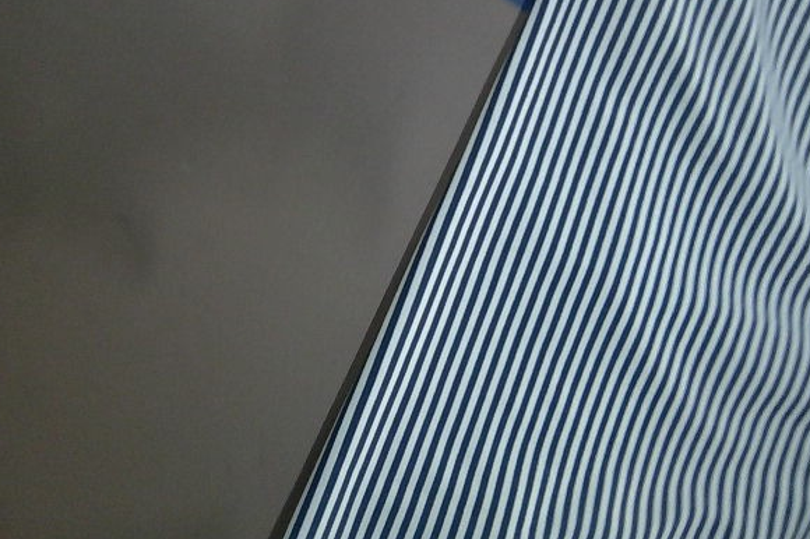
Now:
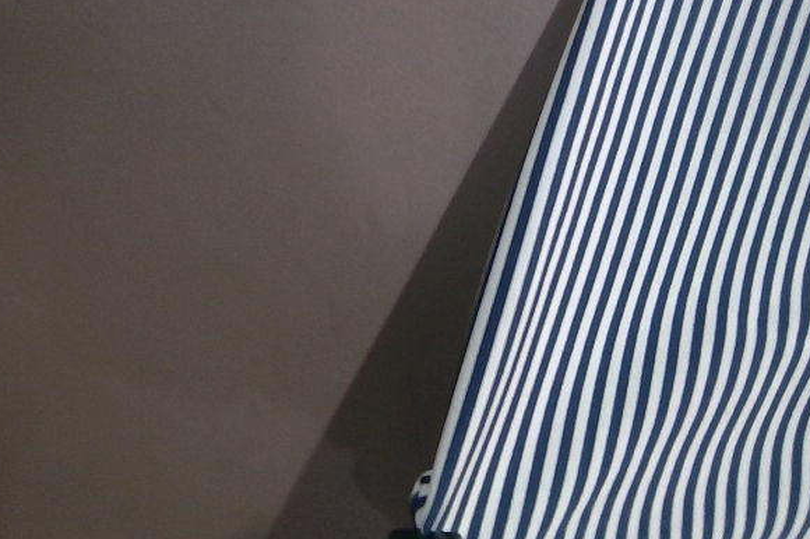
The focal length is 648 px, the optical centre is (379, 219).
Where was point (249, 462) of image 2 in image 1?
out of view
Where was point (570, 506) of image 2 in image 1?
out of view
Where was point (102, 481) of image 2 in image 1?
out of view
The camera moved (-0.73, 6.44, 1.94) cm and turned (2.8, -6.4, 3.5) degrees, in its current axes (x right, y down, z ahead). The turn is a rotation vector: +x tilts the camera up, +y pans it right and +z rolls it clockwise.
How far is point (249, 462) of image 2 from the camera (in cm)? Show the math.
Match in image 1: out of view, so can't triangulate
Depth by eye ≈ 20.3 cm
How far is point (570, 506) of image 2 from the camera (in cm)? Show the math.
Match in image 1: out of view, so can't triangulate
Depth by eye ≈ 19.6 cm
